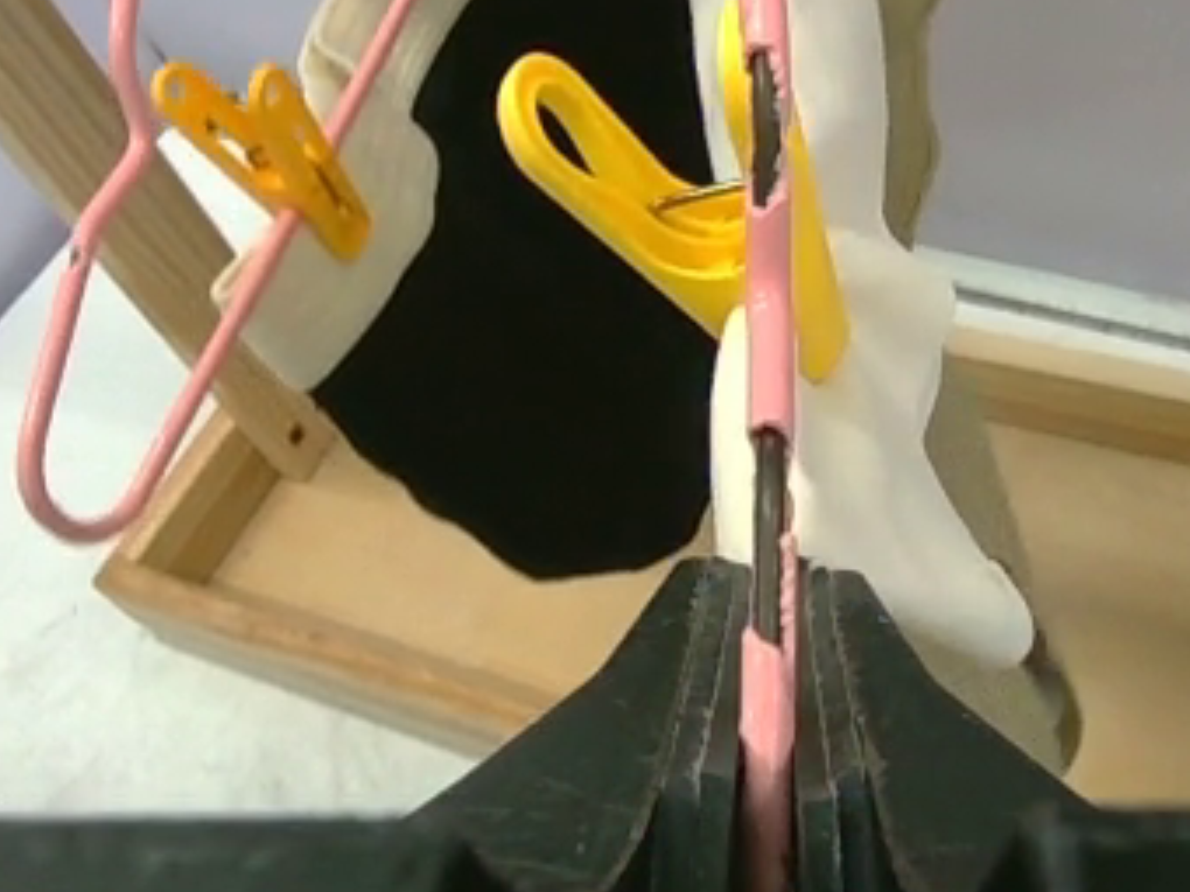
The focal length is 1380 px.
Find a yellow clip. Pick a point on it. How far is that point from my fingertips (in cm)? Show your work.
Where the fingertips would meet: pixel (746, 575), depth ≈ 14.9 cm
Yellow clip: pixel (264, 141), depth ≈ 28.5 cm
Forward = object depth − fingertip depth = 28.5 − 14.9 = 13.6 cm
Right of the fingertips ≈ -10.3 cm
Down from the fingertips ≈ -7.3 cm
Distance = √(forward² + right² + down²) = √(13.6² + (-10.3)² + (-7.3)²) = 18.6 cm
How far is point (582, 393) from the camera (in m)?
0.413
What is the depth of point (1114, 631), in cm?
56.3
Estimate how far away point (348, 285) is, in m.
0.314
